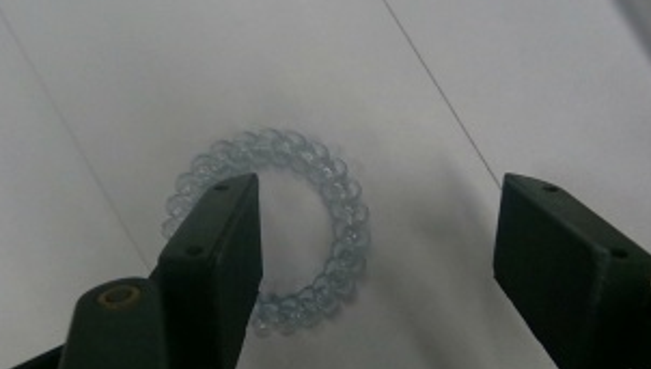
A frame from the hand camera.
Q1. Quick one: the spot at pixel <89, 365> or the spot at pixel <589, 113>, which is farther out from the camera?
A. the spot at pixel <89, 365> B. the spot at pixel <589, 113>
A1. B. the spot at pixel <589, 113>

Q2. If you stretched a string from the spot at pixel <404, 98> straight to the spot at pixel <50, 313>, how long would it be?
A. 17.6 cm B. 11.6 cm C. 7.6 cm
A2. B. 11.6 cm

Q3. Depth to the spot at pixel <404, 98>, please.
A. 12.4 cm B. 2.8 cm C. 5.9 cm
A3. A. 12.4 cm

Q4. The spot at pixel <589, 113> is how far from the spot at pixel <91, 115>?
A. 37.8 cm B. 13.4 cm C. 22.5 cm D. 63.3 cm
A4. B. 13.4 cm

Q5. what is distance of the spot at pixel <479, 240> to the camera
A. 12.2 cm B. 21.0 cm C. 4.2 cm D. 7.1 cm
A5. A. 12.2 cm

